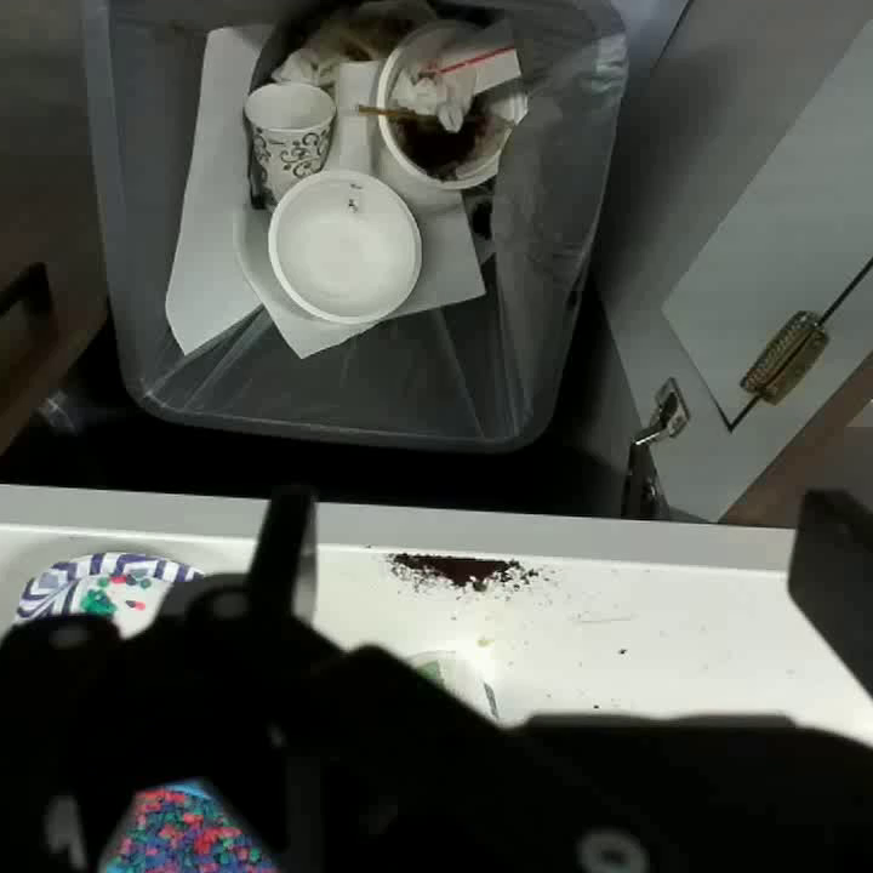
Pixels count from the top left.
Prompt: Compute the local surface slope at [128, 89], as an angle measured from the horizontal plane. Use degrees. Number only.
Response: 72

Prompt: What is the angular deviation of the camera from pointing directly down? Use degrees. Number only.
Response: 33

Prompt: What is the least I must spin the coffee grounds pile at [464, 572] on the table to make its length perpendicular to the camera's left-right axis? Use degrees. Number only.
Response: 88

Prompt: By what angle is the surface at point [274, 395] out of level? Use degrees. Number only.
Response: 75

